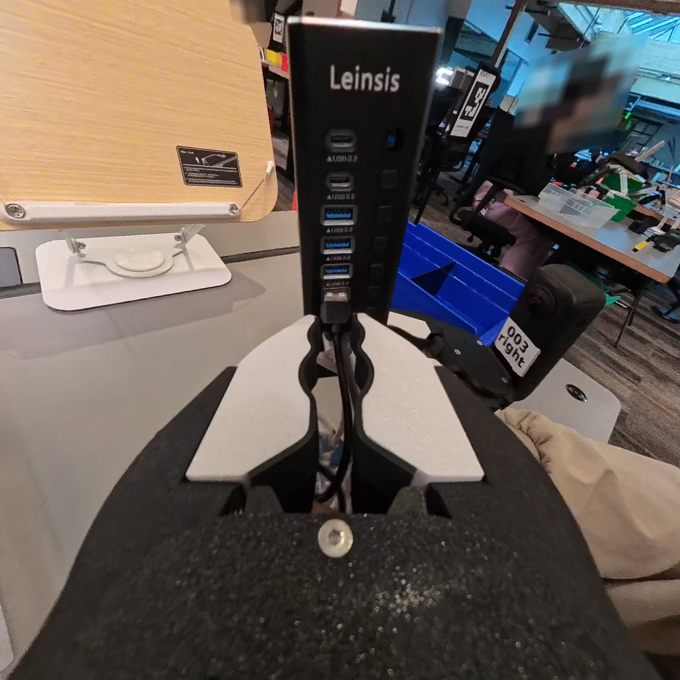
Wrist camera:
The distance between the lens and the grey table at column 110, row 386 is 29.4 cm.
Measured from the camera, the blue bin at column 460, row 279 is 55.1 cm away.
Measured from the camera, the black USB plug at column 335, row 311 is 13.9 cm away.
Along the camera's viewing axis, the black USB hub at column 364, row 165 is 11.4 cm out.
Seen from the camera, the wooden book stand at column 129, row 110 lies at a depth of 28.9 cm.
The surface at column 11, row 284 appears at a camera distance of 35.2 cm.
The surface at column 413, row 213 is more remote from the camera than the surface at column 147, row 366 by 277.1 cm.
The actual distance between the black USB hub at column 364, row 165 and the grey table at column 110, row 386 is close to 32.7 cm.
